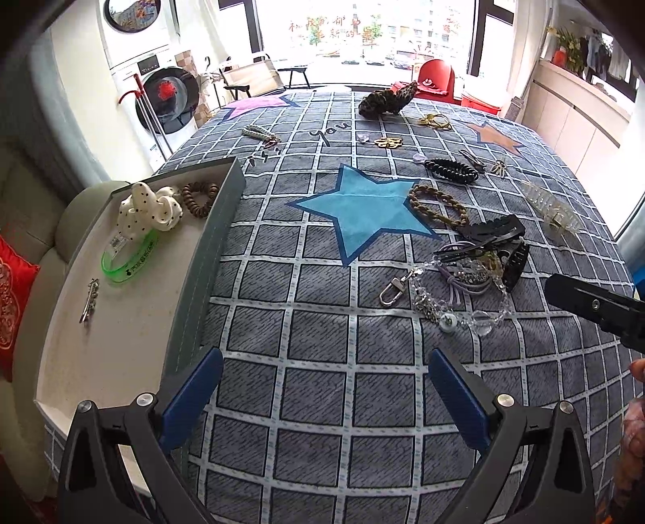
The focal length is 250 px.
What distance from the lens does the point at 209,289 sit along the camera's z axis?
176 millimetres

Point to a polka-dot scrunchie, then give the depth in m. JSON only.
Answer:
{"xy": [149, 210], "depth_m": 0.175}

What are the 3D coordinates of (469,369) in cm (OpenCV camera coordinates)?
(9.5, 6.2, 13.7)

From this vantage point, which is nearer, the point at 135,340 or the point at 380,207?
the point at 135,340

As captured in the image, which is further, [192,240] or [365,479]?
[192,240]

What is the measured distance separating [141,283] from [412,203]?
262 mm

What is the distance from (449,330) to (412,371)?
0.038 m

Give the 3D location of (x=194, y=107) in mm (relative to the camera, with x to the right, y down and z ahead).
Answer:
(-927, -1199, 1290)

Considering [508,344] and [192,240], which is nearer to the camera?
[508,344]

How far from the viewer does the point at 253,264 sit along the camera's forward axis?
0.623ft

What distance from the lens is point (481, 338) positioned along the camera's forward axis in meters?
0.145

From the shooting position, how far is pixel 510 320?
14.9 centimetres

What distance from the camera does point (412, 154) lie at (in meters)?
0.270

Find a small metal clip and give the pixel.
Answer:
(90, 300)

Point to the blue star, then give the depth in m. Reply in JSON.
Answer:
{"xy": [363, 210], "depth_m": 0.216}

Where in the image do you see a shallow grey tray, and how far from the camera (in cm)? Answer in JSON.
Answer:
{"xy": [210, 242], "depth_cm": 17.7}

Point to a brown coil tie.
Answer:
(200, 198)

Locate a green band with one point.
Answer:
(129, 262)

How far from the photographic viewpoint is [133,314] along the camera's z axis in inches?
6.59

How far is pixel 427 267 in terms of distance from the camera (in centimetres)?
17.9

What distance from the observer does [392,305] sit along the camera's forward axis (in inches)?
6.52

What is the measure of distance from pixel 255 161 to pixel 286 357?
239mm

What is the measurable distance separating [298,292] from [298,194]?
0.109 m
